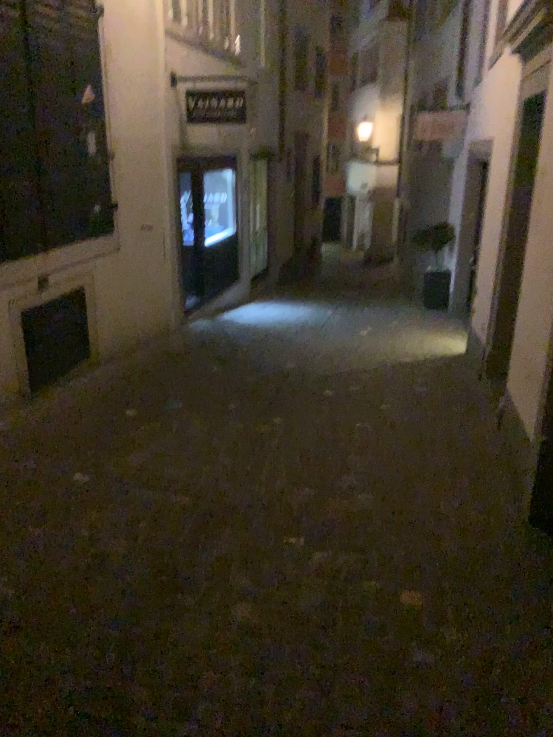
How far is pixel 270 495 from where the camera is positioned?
10.3ft

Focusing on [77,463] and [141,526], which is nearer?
[141,526]

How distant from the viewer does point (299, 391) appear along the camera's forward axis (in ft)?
14.7

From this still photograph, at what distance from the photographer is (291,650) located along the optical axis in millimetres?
2004

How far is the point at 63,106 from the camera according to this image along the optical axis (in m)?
4.45

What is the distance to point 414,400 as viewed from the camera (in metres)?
4.40

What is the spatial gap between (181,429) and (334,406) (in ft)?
3.55

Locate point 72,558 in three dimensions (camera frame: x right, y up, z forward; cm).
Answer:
(-84, -82, 253)

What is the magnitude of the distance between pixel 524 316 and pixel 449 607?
2.36 meters

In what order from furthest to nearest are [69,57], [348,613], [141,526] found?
[69,57] > [141,526] > [348,613]

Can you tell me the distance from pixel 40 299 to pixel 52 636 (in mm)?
2973

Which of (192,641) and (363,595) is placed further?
(363,595)

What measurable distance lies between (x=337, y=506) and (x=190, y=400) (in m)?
1.52

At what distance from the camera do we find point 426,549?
8.70 ft

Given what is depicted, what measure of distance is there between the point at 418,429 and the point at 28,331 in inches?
112

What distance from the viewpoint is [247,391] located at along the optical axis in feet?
14.5

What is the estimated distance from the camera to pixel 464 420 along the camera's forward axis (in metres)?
4.15

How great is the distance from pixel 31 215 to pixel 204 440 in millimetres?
2026

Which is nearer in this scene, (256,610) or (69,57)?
(256,610)

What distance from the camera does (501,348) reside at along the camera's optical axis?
447 cm

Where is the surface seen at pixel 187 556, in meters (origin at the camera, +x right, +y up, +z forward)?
(-0.38, -0.84, 2.62)

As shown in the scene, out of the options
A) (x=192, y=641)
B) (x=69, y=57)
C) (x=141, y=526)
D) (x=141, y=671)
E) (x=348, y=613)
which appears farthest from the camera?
(x=69, y=57)

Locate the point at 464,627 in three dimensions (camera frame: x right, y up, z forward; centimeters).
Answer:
(67, -95, 216)
